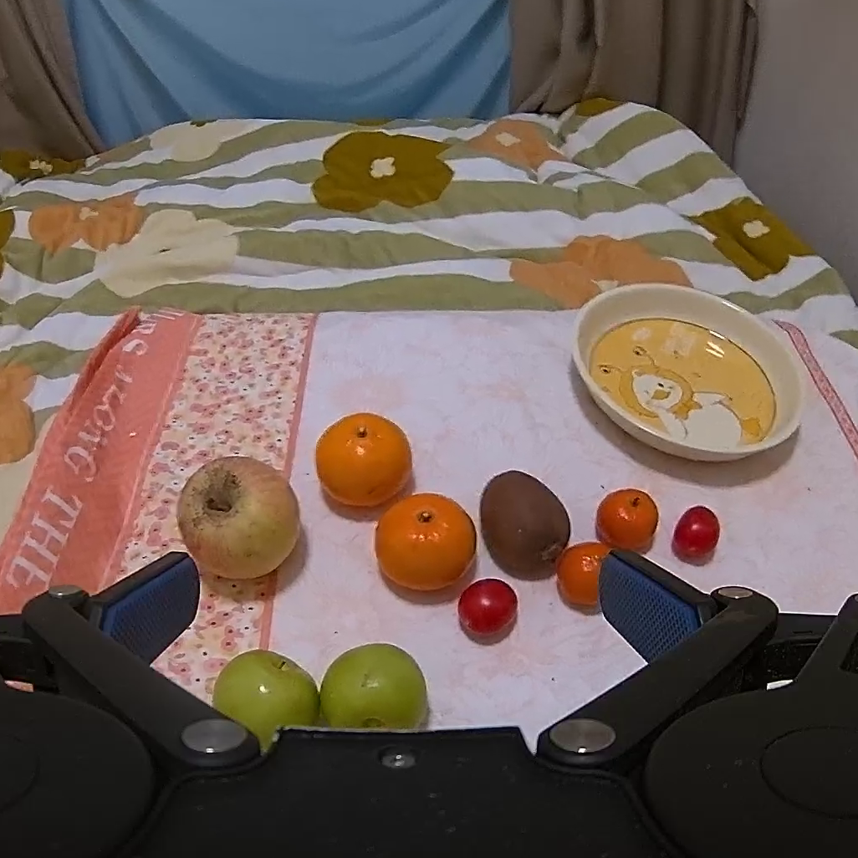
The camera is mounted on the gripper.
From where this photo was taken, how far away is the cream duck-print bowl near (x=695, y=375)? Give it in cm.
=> around 47.2 cm
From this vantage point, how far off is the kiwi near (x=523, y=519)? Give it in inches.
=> around 13.9 in
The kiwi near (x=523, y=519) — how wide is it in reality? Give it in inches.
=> around 2.1 in
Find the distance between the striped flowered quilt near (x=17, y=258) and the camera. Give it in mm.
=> around 955 mm
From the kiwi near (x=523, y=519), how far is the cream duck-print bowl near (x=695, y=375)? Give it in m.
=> around 0.228 m
